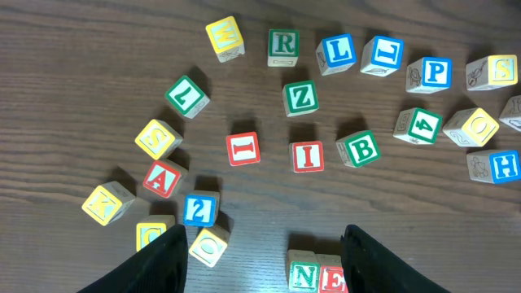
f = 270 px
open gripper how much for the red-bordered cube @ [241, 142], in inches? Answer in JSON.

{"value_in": 1.2}

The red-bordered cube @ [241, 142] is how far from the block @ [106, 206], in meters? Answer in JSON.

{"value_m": 0.147}

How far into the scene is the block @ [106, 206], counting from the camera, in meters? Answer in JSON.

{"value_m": 0.259}

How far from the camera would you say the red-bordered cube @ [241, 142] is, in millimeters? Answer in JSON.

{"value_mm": 262}

